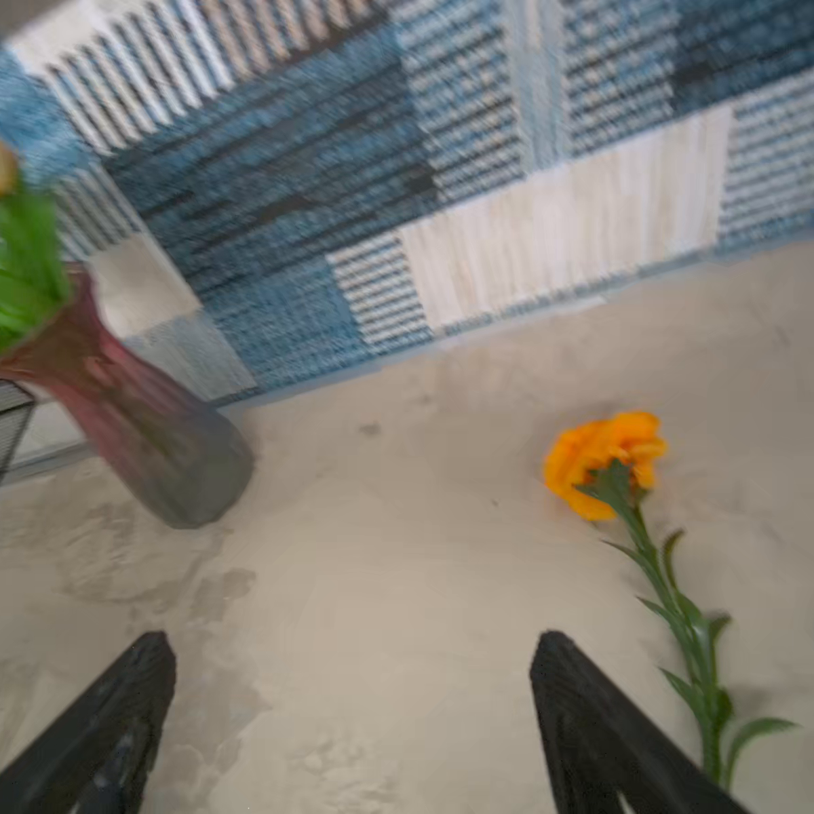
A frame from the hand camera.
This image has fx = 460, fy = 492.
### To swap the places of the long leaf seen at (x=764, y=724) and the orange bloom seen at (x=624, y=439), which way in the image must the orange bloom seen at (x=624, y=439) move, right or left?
right

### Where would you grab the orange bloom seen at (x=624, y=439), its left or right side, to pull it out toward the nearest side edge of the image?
right

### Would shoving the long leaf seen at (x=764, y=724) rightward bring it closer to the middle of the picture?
no

